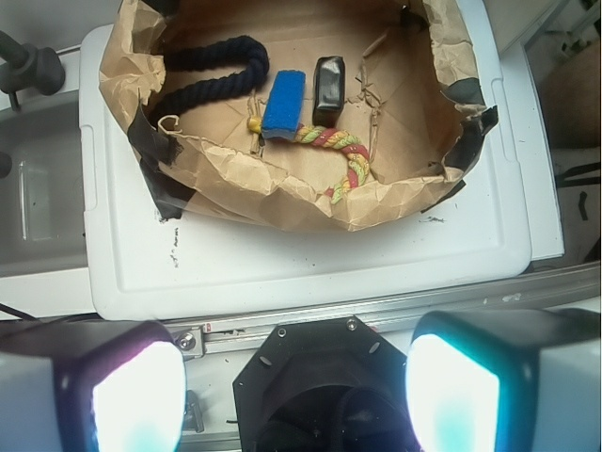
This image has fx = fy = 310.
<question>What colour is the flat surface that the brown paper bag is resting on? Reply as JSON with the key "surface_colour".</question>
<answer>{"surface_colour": "white"}</answer>
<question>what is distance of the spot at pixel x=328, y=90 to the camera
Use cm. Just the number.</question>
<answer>25.1</answer>
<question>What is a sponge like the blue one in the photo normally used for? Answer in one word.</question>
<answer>Cleaning</answer>
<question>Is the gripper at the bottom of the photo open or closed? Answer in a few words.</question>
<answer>It is open</answer>
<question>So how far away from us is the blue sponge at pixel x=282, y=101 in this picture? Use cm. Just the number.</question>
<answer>25.7</answer>
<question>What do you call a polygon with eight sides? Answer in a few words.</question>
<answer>An octagon</answer>
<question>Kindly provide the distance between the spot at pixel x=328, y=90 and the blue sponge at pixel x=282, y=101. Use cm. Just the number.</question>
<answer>3.9</answer>
